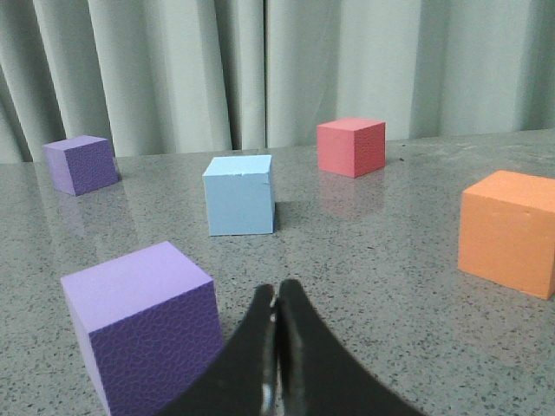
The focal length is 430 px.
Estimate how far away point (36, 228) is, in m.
0.45
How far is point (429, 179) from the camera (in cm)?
50.3
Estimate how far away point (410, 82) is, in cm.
65.8
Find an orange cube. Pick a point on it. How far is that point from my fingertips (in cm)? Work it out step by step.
Where the fingertips would meet: pixel (285, 315), depth ~ 11.7 cm
Orange cube: pixel (510, 232), depth ~ 28.0 cm
Ahead = object depth - fingertip depth = 28.0 - 11.7 = 16.3 cm
Right of the fingertips ~ 15.0 cm
Down from the fingertips ~ -0.9 cm
Straight-line distance = sqrt(ahead**2 + right**2 + down**2) = sqrt(16.3**2 + 15.0**2 + (-0.9)**2) = 22.2 cm
